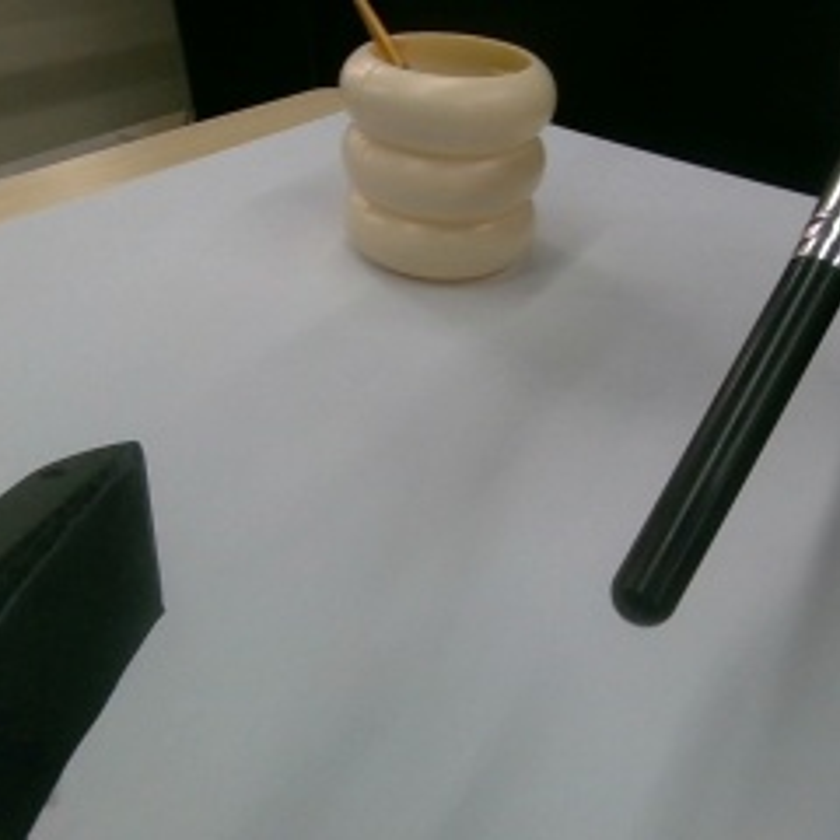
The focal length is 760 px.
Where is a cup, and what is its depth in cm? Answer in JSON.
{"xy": [453, 113], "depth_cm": 33.0}
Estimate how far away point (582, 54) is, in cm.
98.7
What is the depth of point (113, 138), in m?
1.64
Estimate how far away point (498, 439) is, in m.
0.30
